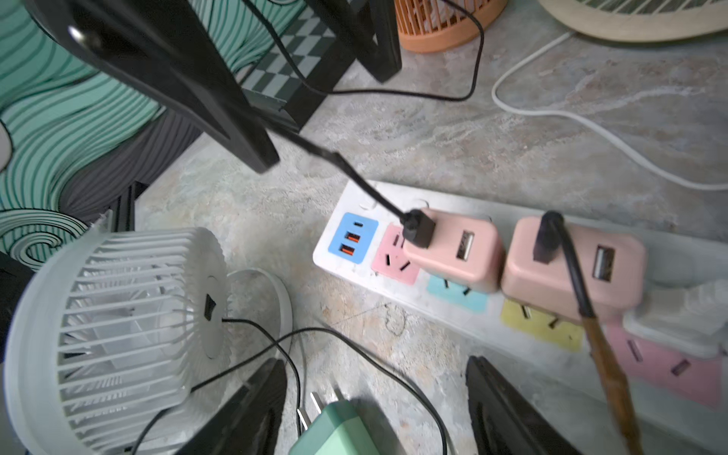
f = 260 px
Question: Side of the green adapter located at [338, 429] with respect to the end effector: left or right?
Answer: Left

Question: Tell me whether the jaws would still fall short of the power strip located at [488, 323] once pushed 4 inches along their axis. Answer yes or no.
Answer: No

Question: Gripper-to-orange fan located at [433, 24] alignment offset, please.
Answer: Right: 2.6 inches, up: 5.8 inches

Question: What's the gripper-frame vertical offset between the gripper's line and the green adapter located at [338, 429]?
Answer: Down: 3.5 inches

Question: The orange fan located at [433, 24]: still ahead of the fingertips after they advance 8 inches in the direction they face? Answer yes or no.
Answer: Yes

Question: Work out how far left or right the small white desk fan located at [118, 315] is from the claw.
Answer: Left: 5.6 inches

